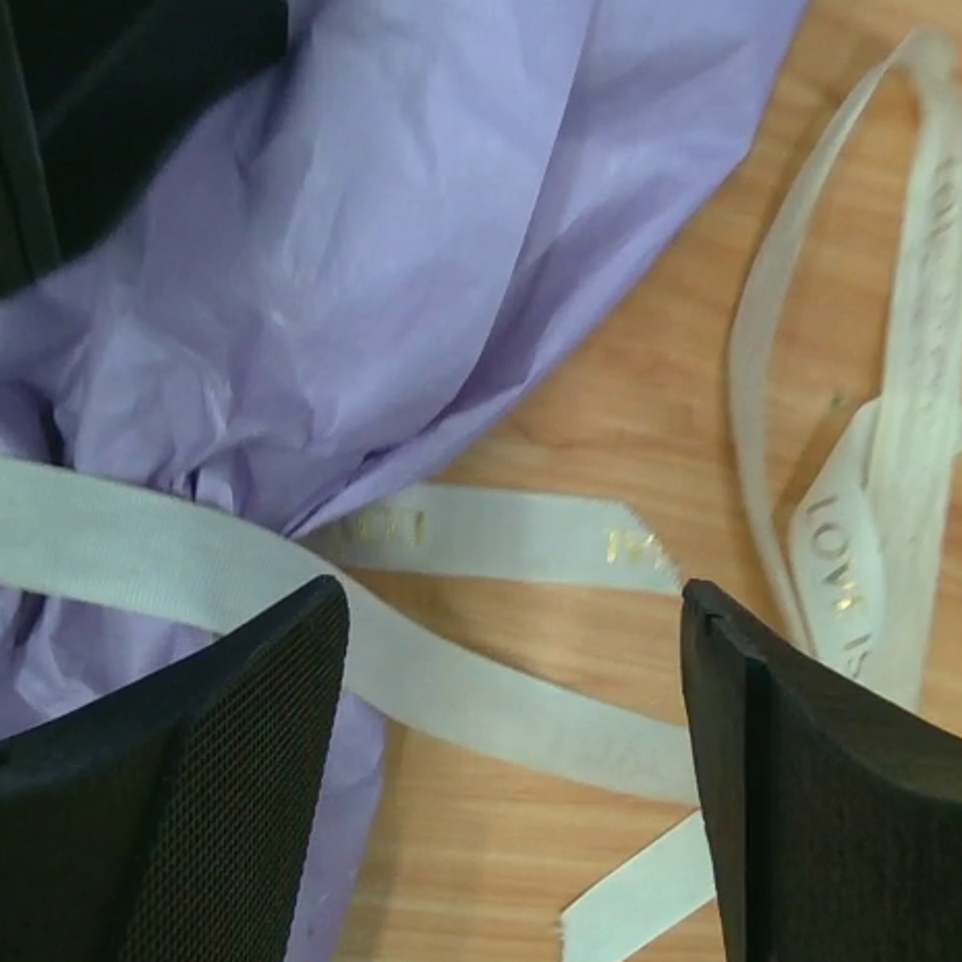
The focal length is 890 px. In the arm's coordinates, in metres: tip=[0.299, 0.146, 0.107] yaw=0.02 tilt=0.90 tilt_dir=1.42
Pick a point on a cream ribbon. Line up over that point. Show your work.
Cream ribbon: pixel (17, 523)
Where the gripper would land: (457, 564)
Error right in the picture ~ -0.092 m
Error up in the picture ~ 0.012 m
Picture right, in the arm's axes = (cos(yaw), sin(yaw)) = (cos(0.02), sin(0.02)) = (1.000, 0.020)
Picture up, in the arm's axes = (-sin(yaw), cos(yaw)) = (-0.020, 1.000)
Move = error right * picture right + error up * picture up = -0.092 * (1.000, 0.020) + 0.012 * (-0.020, 1.000) = (-0.092, 0.010) m
Target = tip + move = (0.299, 0.146) + (-0.092, 0.010) = (0.207, 0.156) m
Length of the move = sqrt((-0.092)**2 + 0.010**2) = 0.093 m
Lined up before the move (within 0.02 m)? 0.093 >= 0.02, so no
